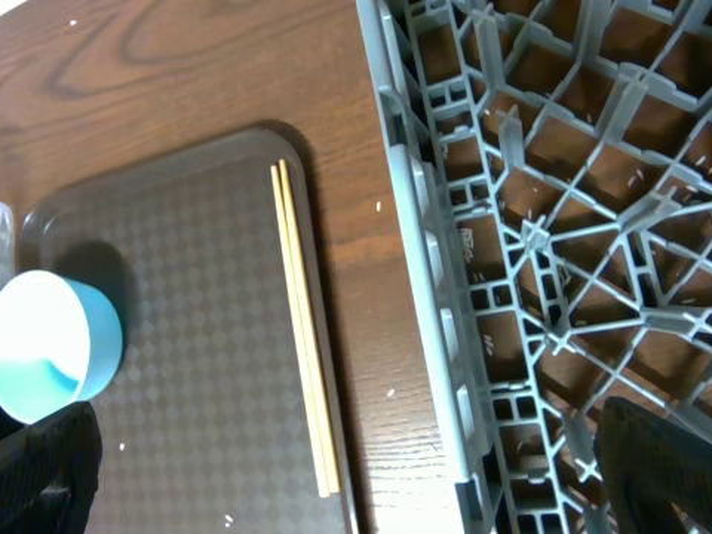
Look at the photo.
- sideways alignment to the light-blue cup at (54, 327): left 26.6 cm
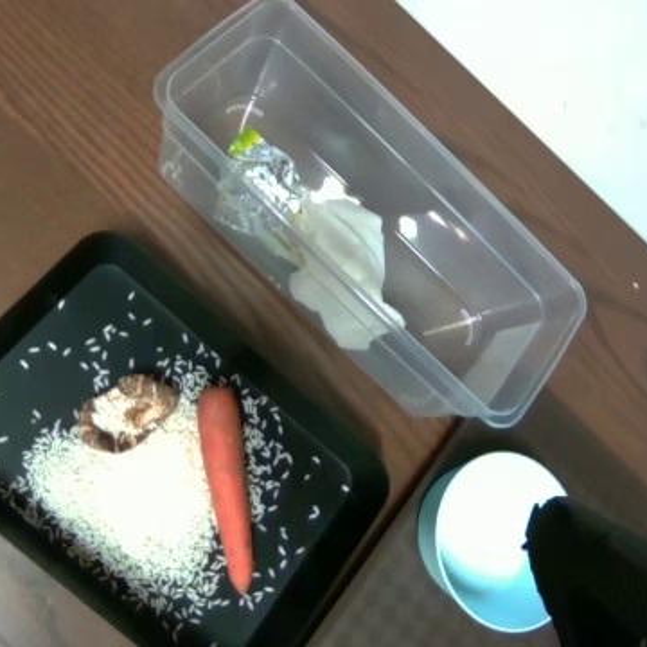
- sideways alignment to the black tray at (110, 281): left 10.4 cm
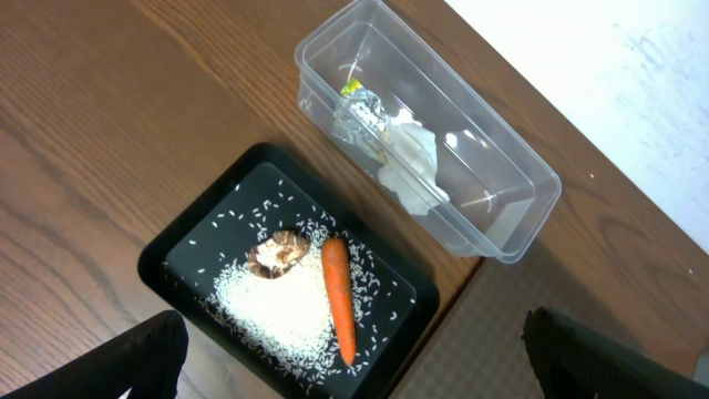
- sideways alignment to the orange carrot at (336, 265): left 2.3 cm
